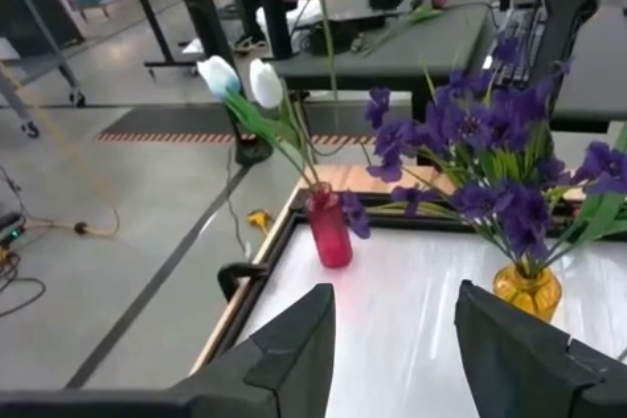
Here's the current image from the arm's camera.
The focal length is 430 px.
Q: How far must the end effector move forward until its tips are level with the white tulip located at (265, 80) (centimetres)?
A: 34.3
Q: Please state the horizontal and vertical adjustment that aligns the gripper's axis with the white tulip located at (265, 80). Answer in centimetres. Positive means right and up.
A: (-10.2, 4.8)
